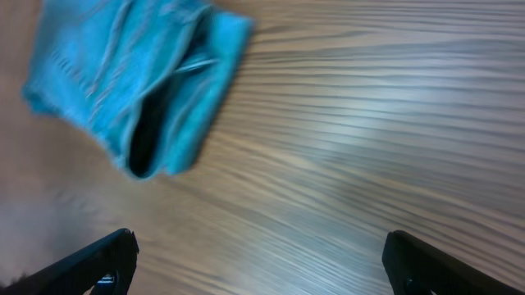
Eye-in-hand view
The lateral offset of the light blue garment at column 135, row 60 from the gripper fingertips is 0.133m to the left.
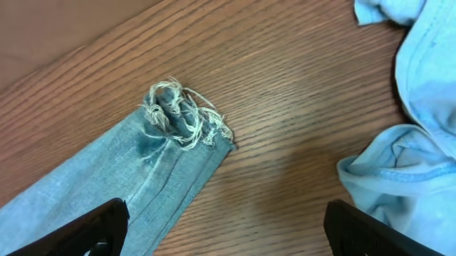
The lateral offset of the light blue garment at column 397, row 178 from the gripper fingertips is 0.101m to the right.
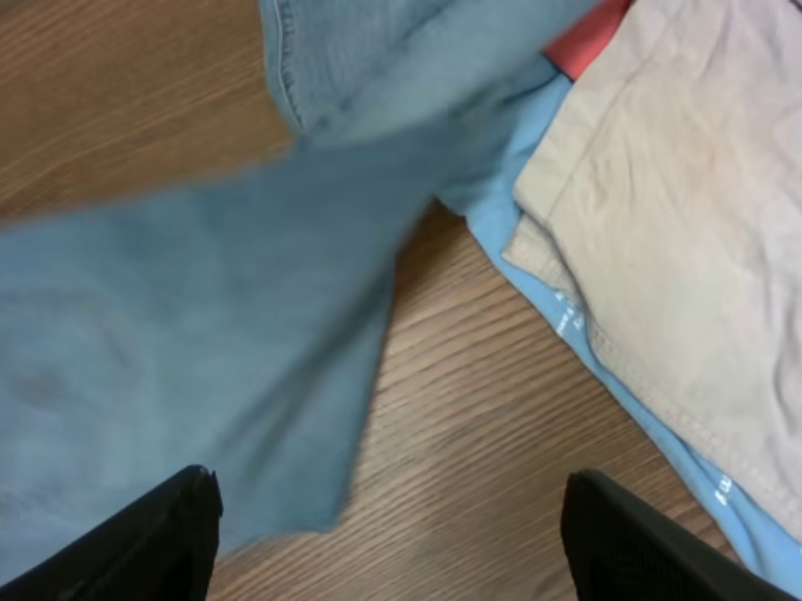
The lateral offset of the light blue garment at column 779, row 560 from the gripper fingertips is 0.202m to the right.
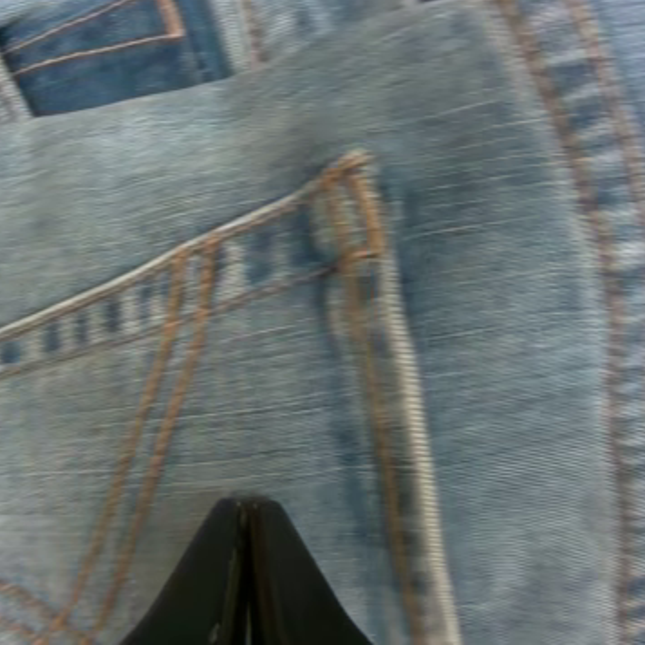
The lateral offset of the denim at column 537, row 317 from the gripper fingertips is 0.050m to the right.
